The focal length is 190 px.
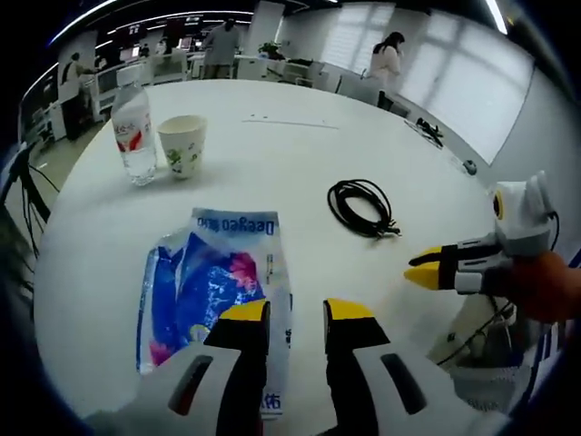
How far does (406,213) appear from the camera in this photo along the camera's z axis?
34.3cm

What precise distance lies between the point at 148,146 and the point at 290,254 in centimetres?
24.3

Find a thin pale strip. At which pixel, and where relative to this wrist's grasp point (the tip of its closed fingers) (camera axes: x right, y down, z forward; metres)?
(290, 121), offset (-0.014, -0.313, 0.358)

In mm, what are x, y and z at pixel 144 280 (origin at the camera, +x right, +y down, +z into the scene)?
(-146, 61, 133)

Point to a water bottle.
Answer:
(134,135)

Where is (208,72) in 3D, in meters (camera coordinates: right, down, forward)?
(-1.236, -2.013, 1.898)

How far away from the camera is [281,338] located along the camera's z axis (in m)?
0.15

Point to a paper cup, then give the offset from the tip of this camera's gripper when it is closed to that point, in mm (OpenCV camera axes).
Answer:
(182,145), offset (-146, -143, 81)

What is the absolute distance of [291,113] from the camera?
0.54m

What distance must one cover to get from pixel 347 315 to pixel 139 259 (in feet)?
0.71

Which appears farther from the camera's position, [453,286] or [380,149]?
[380,149]

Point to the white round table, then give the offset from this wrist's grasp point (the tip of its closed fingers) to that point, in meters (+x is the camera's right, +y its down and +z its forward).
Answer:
[272, 173], offset (-0.037, -0.123, 0.186)

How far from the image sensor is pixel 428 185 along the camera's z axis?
485mm

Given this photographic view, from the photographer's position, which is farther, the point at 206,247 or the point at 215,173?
the point at 215,173

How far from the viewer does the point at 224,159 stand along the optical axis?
0.30 metres

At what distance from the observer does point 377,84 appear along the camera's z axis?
2.45 m

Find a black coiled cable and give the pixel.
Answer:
(361,208)

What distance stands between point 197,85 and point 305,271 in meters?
0.85

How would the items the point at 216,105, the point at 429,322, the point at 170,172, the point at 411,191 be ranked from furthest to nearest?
the point at 216,105, the point at 411,191, the point at 170,172, the point at 429,322

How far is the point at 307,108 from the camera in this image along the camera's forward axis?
0.61 m

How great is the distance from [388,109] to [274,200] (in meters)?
2.42

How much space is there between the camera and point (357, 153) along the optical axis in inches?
17.94
